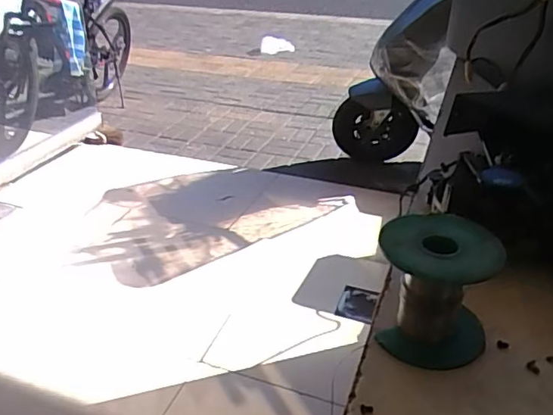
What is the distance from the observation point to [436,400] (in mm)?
296

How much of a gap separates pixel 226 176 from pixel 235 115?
58.9 cm

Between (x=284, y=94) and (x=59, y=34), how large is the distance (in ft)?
3.642

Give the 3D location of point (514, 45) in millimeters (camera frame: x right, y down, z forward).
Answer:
(277, -188, 630)

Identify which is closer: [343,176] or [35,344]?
[35,344]

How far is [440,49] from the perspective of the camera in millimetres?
1606

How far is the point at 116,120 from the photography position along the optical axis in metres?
2.377

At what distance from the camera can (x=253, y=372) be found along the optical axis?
4.220ft

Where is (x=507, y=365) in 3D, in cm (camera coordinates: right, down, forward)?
(13.5, 9.3, 31.8)

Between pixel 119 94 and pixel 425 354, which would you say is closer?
pixel 425 354

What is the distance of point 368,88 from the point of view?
6.384 feet

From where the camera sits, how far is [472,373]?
312 mm

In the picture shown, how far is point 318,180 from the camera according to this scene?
6.807 feet

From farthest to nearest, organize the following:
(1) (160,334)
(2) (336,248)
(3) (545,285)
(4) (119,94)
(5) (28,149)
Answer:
(4) (119,94), (5) (28,149), (2) (336,248), (1) (160,334), (3) (545,285)

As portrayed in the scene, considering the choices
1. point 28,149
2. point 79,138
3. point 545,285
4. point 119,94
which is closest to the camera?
point 545,285

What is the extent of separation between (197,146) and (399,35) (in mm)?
950

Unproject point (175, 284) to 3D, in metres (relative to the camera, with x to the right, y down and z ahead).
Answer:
(-0.284, 0.214, 1.481)

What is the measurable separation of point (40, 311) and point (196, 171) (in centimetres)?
79.5

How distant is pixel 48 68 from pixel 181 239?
120.1 centimetres

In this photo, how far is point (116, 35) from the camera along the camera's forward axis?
2.258 metres

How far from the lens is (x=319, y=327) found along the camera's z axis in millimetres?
1428

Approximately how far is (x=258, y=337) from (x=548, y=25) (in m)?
1.096

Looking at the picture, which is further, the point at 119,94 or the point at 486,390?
the point at 119,94
